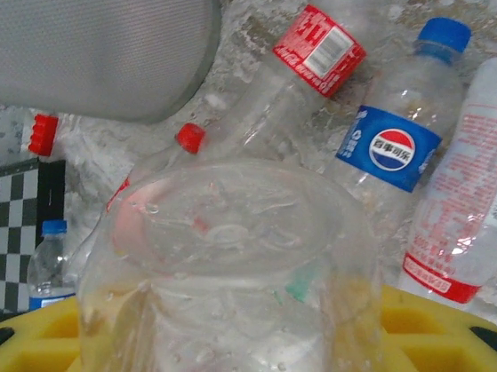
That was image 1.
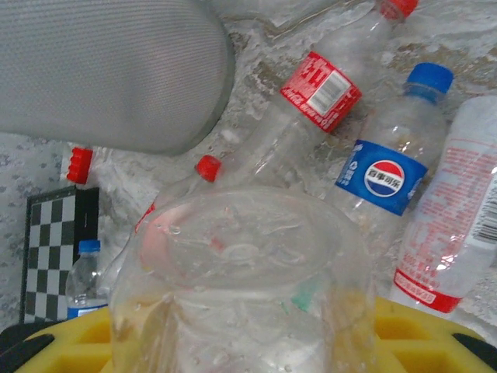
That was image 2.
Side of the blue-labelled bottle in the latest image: right.
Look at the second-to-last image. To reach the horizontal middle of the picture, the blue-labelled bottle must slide left.
